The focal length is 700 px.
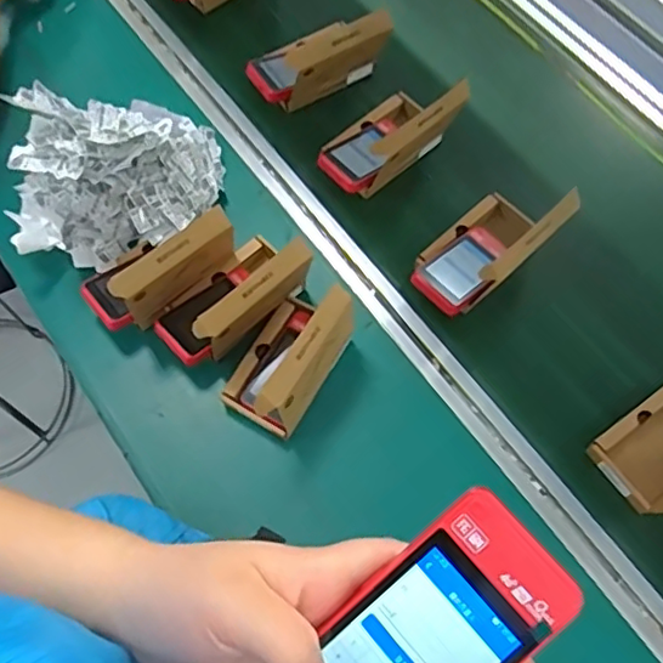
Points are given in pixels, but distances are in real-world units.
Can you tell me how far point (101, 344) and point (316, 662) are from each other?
0.562m

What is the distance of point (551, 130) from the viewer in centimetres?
123.3

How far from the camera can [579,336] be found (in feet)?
4.498

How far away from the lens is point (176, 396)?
29.46 inches

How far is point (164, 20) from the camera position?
0.965 metres

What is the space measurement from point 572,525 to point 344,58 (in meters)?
0.587

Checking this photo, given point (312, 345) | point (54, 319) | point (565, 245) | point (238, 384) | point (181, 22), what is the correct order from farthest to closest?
1. point (565, 245)
2. point (181, 22)
3. point (54, 319)
4. point (238, 384)
5. point (312, 345)

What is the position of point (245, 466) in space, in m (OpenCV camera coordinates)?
(-0.087, 0.138, 0.710)

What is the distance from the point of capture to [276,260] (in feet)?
2.197

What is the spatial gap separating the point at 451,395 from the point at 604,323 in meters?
0.733

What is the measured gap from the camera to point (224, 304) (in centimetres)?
64.8

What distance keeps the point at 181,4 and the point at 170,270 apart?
0.476 metres

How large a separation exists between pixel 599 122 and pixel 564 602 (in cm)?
111.0

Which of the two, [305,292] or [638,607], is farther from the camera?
[305,292]

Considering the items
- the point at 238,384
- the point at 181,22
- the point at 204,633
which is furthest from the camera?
the point at 181,22

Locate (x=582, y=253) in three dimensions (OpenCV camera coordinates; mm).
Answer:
(474, -148, 1315)

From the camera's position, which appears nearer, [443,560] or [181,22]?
[443,560]

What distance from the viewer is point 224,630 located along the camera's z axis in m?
0.271

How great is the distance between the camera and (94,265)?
0.776 meters

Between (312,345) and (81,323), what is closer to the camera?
(312,345)

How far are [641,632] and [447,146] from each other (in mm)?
593

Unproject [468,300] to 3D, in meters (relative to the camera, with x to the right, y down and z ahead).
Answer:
(0.147, -0.033, 0.750)

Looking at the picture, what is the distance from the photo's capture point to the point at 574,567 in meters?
0.683
